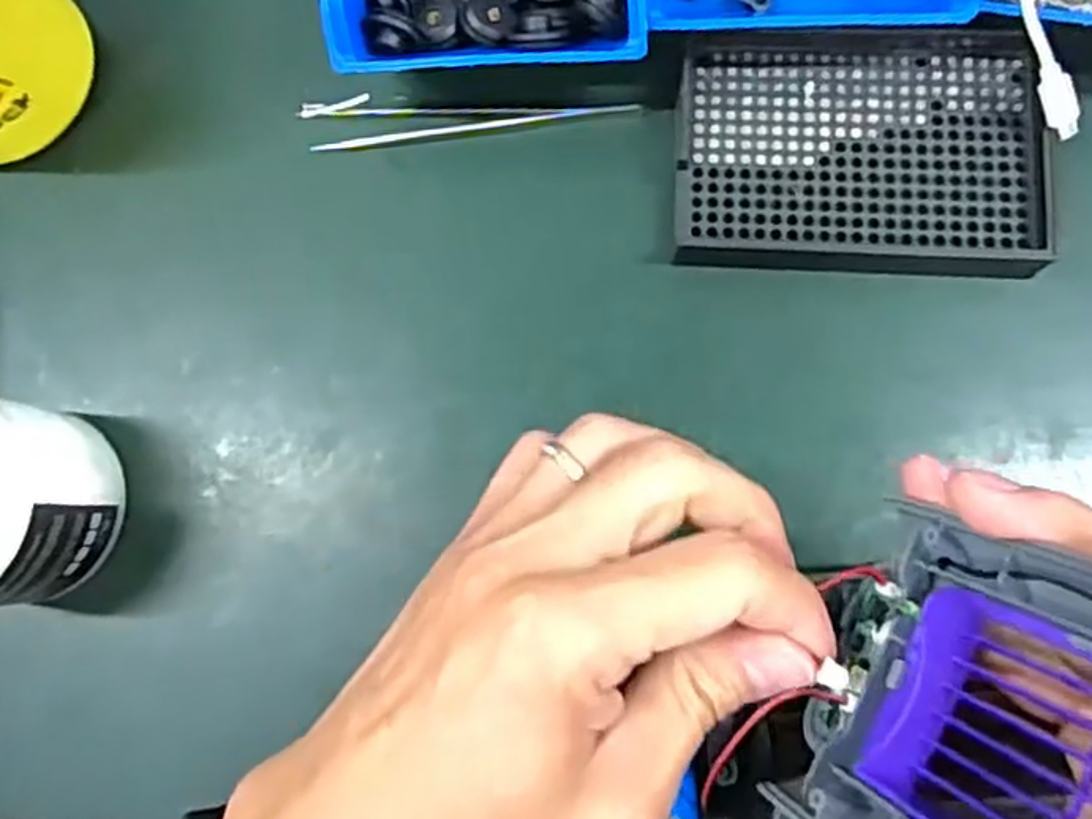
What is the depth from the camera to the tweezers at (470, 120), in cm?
38.2
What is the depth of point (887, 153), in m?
0.353
